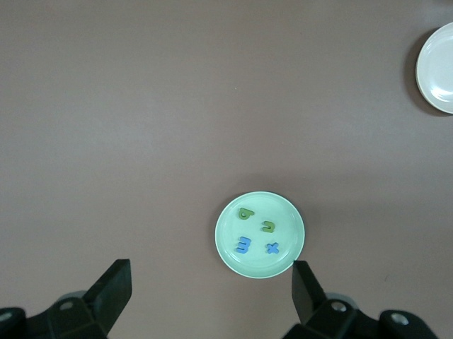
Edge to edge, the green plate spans 20 cm.
